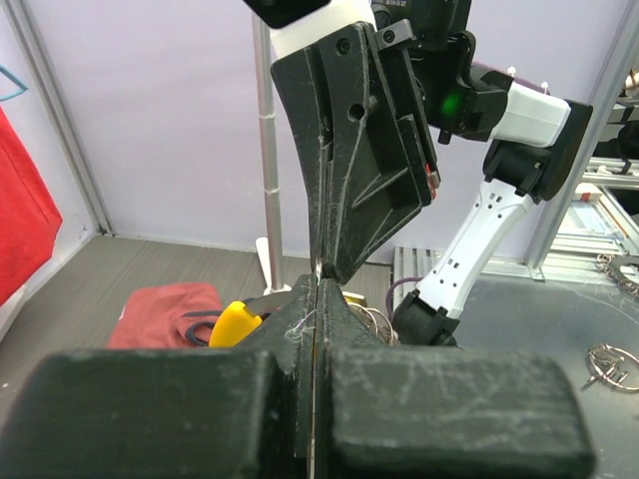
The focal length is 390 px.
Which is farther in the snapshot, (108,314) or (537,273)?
(537,273)

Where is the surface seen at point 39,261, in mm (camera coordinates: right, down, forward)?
(-437, 32, 602)

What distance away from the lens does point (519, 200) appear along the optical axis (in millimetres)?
497

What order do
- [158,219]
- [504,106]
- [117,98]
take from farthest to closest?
[158,219] > [117,98] > [504,106]

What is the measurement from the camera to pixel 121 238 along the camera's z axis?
0.917m

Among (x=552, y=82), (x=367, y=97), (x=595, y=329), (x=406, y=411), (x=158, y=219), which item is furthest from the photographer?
(x=158, y=219)

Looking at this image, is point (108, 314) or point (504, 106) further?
point (108, 314)

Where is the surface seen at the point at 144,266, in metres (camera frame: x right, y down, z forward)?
(-0.377, 0.055, 0.835)

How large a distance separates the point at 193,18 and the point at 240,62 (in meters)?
0.103

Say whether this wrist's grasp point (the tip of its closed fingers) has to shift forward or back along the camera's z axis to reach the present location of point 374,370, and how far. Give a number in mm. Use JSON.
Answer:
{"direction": "back", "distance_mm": 116}

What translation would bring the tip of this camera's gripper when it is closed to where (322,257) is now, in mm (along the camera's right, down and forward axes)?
(4, -10, 19)

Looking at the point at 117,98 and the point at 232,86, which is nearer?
the point at 232,86

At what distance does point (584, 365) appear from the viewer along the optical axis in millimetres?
636

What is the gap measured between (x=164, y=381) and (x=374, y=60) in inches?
7.13

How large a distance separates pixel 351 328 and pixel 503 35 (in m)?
0.690

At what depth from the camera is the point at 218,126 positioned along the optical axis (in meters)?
0.775

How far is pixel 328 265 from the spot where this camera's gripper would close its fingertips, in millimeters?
19

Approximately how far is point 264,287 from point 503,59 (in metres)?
0.589

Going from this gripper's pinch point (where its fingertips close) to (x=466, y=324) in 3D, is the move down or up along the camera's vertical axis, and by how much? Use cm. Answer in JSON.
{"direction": "down", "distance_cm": 13.5}

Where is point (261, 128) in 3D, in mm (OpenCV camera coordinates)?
(-79, -152, 527)

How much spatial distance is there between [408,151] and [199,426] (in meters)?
0.187

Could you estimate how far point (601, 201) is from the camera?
103.8cm

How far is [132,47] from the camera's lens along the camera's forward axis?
713 mm

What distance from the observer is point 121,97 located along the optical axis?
774 mm

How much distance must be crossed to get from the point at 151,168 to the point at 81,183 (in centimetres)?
18.4

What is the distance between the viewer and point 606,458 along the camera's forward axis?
0.521m

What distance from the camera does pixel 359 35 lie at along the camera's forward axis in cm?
17.7
